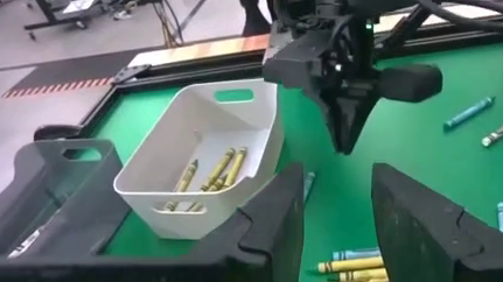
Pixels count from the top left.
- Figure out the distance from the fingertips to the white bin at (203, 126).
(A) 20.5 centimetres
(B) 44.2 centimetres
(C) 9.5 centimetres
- B
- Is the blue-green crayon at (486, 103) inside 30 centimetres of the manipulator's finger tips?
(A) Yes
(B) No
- B
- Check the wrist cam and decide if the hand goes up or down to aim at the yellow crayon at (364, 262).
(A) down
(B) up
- A
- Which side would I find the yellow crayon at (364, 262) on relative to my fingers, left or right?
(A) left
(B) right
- B
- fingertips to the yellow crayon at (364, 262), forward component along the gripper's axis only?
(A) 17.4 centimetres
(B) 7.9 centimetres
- A
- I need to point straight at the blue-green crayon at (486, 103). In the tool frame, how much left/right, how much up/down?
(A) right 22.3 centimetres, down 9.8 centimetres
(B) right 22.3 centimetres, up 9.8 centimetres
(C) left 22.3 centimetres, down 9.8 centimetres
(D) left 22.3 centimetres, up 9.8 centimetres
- A
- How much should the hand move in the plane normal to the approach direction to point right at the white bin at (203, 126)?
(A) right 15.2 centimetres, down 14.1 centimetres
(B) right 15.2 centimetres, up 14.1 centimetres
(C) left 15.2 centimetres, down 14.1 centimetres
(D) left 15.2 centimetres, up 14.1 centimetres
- C
